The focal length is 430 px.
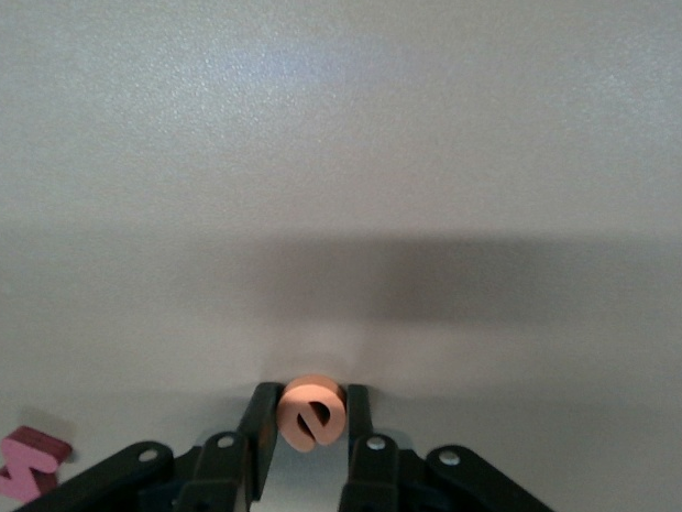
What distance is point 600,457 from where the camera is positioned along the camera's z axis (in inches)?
6.23

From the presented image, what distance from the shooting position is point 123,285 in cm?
15.1

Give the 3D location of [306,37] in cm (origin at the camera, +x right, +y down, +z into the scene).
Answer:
(-1.1, -7.0, 13.6)

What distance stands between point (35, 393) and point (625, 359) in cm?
21.8

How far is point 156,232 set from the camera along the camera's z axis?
147 mm

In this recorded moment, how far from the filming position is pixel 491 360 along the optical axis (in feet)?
0.50

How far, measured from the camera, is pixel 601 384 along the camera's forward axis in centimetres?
15.3

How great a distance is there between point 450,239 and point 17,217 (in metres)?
0.15

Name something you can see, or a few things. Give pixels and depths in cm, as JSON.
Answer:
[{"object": "pink-red letter", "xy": [28, 461], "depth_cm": 15.6}]

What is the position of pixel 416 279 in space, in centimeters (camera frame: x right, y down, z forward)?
(2.6, 0.8, 14.8)

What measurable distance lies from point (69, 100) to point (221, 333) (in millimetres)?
93

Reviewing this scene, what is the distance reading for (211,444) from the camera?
116 millimetres

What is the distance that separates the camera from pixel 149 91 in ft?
0.46

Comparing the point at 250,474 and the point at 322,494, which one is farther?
the point at 322,494

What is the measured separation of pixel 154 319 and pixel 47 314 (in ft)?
0.13

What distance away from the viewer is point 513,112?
0.14 metres

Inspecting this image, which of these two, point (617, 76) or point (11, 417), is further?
point (11, 417)
